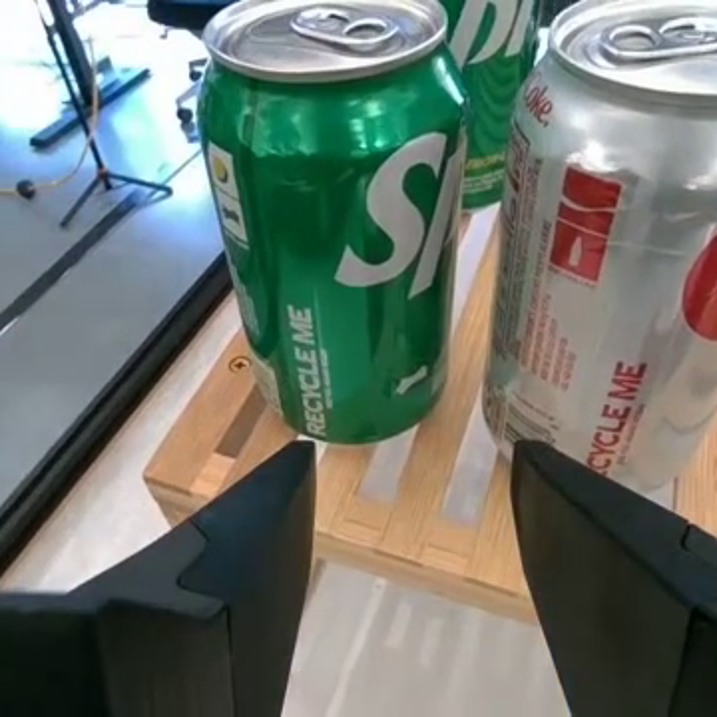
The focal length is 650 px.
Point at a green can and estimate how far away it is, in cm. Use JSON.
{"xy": [333, 220], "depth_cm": 14.3}
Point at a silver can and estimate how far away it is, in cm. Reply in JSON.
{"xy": [674, 238], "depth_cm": 11.9}
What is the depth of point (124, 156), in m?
2.565
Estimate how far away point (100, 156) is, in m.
2.510
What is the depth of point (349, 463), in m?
0.211
